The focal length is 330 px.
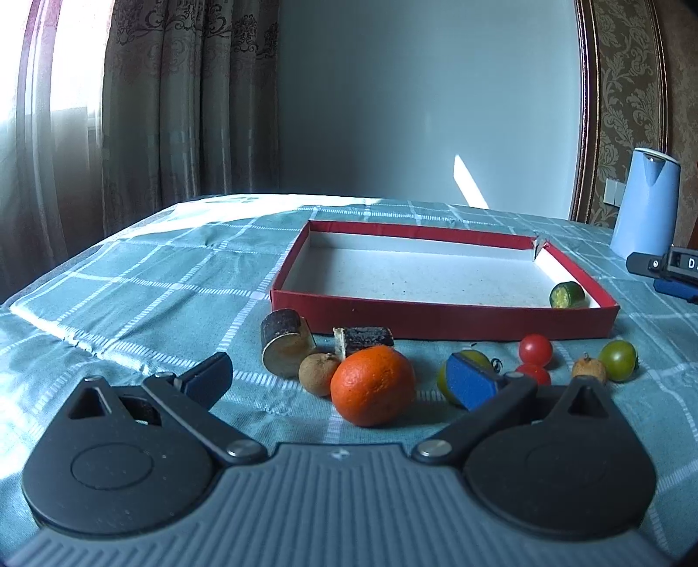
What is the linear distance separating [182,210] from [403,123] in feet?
2.915

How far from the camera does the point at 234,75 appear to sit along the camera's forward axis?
1.027m

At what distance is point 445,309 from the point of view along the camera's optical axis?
0.716 feet

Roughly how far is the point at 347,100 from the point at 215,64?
54.3 centimetres

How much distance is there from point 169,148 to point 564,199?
1.334 m

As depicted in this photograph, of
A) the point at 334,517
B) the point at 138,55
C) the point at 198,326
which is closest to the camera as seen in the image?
the point at 334,517

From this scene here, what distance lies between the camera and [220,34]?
31.41 inches

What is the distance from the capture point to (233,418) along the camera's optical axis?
0.156 metres

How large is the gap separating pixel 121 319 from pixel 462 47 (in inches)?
51.28

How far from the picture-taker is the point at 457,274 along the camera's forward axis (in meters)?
0.345

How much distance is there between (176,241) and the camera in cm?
41.5

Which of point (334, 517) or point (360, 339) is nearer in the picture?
point (334, 517)

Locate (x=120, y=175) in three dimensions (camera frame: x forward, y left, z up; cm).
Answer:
(74.9, 63.2, 28.9)

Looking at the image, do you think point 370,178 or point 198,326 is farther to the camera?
point 370,178

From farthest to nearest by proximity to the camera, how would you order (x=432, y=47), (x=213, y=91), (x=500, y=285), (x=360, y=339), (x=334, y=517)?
(x=432, y=47)
(x=213, y=91)
(x=500, y=285)
(x=360, y=339)
(x=334, y=517)

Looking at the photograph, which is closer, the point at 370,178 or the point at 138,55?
the point at 138,55

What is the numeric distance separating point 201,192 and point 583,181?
1314 millimetres

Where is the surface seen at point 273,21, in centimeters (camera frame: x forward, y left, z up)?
(107.5, 29.2, 111.6)

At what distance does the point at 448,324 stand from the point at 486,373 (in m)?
0.127

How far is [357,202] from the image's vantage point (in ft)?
2.186

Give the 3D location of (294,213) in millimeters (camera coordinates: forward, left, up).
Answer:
(555, 80, 110)

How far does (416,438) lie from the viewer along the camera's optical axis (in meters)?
0.151

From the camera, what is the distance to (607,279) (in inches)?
13.63
